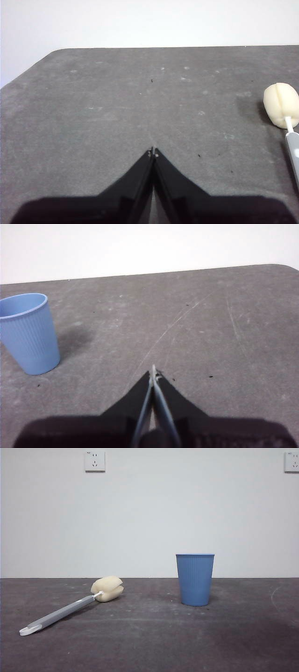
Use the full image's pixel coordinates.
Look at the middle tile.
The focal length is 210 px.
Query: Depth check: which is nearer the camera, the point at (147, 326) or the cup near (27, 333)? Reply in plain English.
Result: Measured from the camera, the closer of the point at (147, 326) and the cup near (27, 333) is the cup near (27, 333).
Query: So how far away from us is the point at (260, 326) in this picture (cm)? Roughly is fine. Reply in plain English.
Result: The distance between the lens and the point at (260, 326) is 39cm.
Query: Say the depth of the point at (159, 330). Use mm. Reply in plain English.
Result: From where the picture was taken, the point at (159, 330) is about 406mm away.
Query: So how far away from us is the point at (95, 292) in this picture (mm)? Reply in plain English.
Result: The point at (95, 292) is at a depth of 602mm.
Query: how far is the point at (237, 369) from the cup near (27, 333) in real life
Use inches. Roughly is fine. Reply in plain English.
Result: The segment joining the cup near (27, 333) and the point at (237, 369) has a length of 11in.
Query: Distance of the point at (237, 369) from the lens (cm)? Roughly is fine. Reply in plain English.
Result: The estimated depth of the point at (237, 369) from the camera is 30cm.
